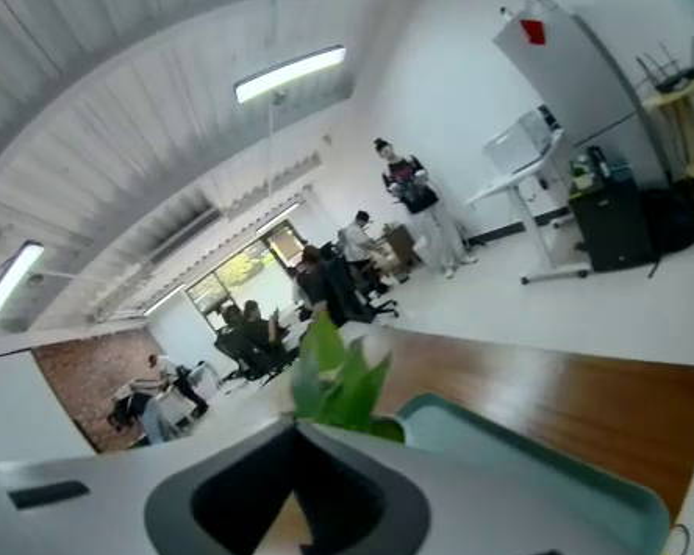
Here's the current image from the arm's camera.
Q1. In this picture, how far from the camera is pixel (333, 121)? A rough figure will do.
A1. 14ft

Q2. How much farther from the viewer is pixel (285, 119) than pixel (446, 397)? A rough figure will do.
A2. 9ft

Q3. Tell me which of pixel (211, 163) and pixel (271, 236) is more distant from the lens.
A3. pixel (271, 236)

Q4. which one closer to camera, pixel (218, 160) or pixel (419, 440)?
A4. pixel (419, 440)

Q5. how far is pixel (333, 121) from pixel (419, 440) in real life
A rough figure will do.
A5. 16ft

